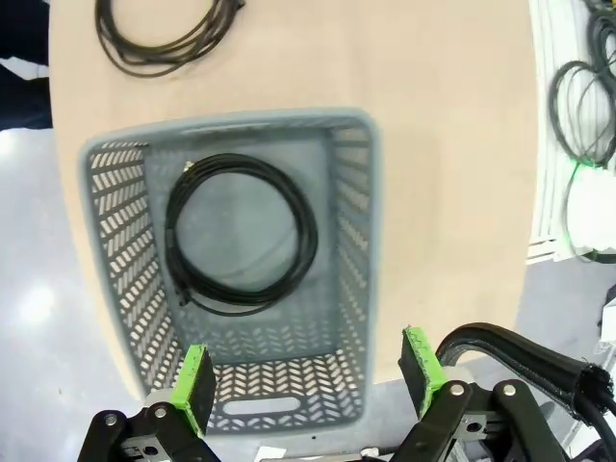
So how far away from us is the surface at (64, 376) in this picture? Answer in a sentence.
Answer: The depth of the surface at (64, 376) is 132.8cm.
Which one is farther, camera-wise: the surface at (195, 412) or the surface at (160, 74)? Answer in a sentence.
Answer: In terms of distance to the camera, between the surface at (195, 412) and the surface at (160, 74) the larger belongs to the surface at (160, 74).
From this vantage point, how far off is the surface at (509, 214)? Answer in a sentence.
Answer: The distance from the camera to the surface at (509, 214) is 41.3cm.
